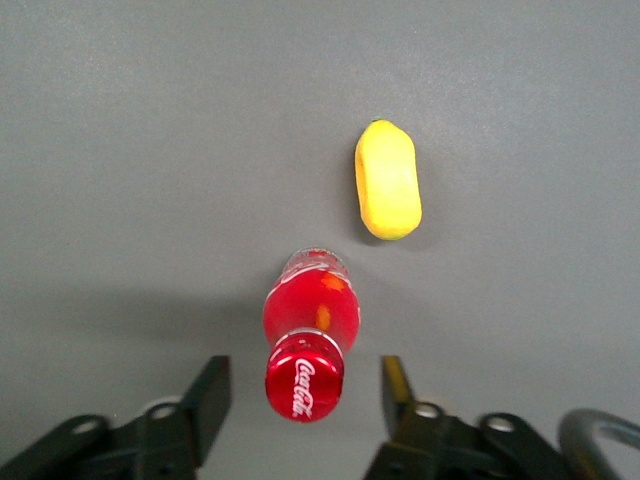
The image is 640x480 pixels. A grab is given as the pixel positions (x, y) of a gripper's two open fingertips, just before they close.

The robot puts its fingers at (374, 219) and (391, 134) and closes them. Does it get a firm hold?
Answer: No

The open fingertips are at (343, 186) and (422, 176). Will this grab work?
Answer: Yes

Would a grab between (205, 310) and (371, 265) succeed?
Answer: No

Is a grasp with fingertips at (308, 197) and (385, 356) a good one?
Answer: No

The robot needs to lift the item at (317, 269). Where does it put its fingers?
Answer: [[271, 269], [344, 423]]

